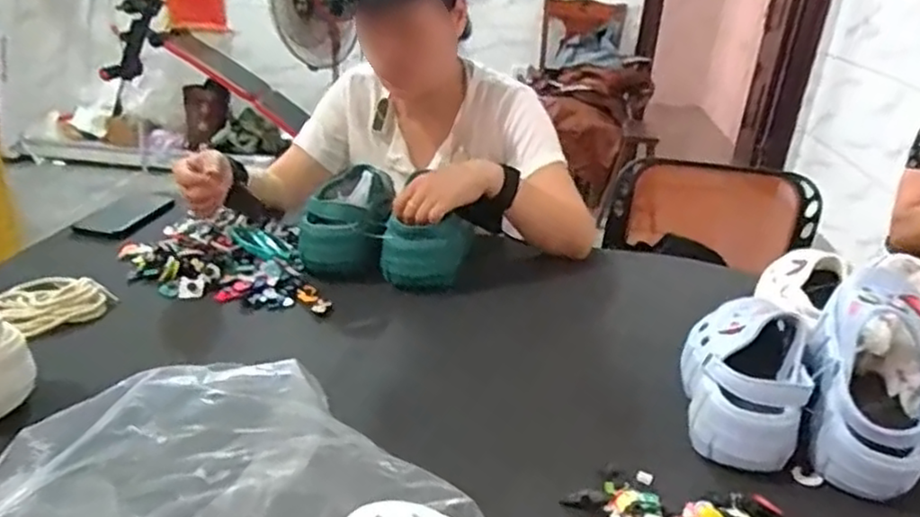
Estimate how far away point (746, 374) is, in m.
0.666
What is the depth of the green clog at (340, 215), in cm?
98.4
